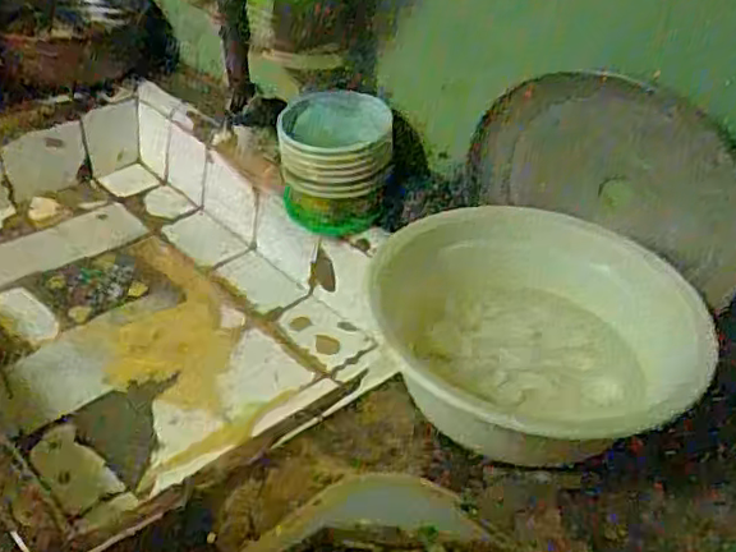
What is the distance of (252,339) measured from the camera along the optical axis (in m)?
0.812

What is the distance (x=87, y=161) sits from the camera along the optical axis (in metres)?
1.013

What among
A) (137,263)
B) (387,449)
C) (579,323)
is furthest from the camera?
(137,263)

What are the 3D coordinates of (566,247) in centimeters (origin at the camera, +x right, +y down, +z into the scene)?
(17.4, -2.5, 68.9)

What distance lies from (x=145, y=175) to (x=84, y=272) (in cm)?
20.3

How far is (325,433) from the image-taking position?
23.35 inches

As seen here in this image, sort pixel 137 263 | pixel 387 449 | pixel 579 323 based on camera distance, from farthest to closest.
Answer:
pixel 137 263, pixel 579 323, pixel 387 449

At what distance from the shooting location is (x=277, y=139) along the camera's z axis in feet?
2.641

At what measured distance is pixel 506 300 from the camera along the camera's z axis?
2.242ft

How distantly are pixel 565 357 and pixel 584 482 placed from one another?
13.4 centimetres

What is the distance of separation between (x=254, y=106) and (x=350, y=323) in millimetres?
249

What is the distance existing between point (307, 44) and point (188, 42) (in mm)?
239

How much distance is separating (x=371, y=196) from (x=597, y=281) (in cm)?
24.9

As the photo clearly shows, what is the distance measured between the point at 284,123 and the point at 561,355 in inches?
14.21

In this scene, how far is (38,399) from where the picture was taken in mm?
731

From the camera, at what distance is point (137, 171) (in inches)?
40.57

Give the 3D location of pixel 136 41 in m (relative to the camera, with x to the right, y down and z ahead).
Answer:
(-0.285, -0.288, 0.945)

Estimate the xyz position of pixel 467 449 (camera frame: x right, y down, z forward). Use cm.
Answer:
(7.3, 12.8, 57.6)

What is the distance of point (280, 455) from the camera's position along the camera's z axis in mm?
574

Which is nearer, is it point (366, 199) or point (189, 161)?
point (366, 199)

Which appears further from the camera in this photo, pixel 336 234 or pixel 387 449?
pixel 336 234

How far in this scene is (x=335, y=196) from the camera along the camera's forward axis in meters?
0.830

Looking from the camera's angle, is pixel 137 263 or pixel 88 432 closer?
pixel 88 432
